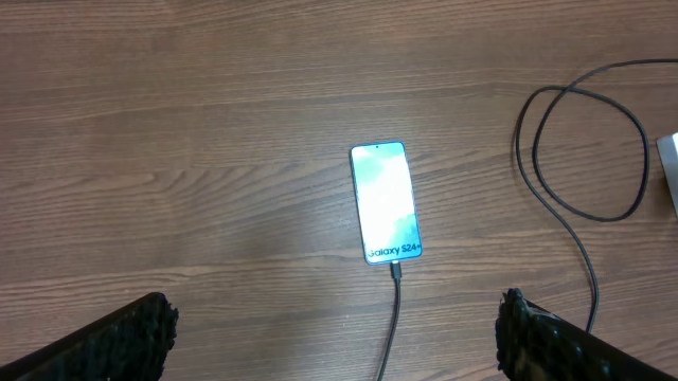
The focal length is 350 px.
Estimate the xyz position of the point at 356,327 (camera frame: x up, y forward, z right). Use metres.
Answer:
(-0.173, 0.436, 0.021)

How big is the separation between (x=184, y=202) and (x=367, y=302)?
267 millimetres

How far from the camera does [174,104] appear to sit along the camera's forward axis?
464 mm

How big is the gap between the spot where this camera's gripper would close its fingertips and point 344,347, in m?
0.374

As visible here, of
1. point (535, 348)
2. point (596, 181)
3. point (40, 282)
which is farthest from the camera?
point (596, 181)

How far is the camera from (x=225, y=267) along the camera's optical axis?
1.424 feet

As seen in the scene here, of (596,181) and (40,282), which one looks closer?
(40,282)

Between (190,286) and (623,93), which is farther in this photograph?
(623,93)

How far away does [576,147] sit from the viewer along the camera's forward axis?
50.2cm

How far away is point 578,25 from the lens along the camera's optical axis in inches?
21.17

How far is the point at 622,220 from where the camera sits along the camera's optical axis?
490mm

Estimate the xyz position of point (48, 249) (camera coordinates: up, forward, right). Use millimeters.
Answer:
(-72, 420, -360)

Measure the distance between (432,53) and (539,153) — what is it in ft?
0.702

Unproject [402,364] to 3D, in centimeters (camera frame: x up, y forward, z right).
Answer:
(-22.0, 43.4, 7.8)

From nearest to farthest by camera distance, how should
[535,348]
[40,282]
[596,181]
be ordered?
1. [535,348]
2. [40,282]
3. [596,181]

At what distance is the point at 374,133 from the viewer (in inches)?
18.87

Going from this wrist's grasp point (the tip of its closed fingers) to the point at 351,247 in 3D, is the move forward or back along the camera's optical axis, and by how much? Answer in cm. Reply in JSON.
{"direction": "forward", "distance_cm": 35.6}

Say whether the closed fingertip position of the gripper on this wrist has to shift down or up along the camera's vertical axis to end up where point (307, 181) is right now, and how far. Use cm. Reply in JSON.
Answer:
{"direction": "up", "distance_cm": 4.6}

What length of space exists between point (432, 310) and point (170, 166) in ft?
1.284

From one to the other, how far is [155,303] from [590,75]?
0.647 m

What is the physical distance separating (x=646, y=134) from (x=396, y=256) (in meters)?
0.432

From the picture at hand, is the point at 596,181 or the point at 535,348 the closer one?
the point at 535,348

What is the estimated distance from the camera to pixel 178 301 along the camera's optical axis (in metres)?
0.423

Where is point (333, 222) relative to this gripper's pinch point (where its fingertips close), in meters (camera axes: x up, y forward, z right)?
(-0.008, 0.359, -0.008)

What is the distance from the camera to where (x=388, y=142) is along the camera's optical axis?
18.62 inches

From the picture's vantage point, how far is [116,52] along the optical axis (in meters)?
0.469

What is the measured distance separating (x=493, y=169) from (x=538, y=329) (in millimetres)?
447
